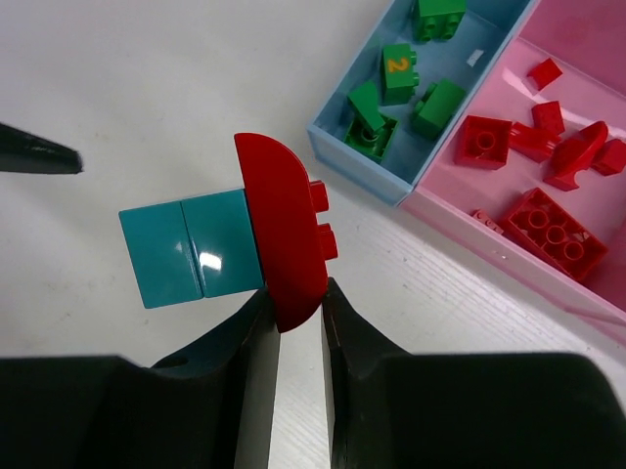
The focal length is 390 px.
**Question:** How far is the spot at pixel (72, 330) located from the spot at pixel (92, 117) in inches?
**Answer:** 7

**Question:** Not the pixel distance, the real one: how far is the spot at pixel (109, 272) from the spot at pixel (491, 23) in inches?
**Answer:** 14

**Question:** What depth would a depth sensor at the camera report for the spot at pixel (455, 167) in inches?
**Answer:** 12

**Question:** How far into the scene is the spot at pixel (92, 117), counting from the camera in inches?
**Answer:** 13

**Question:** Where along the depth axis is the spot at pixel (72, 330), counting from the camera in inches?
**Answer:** 12

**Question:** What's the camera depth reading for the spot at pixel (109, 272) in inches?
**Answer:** 12

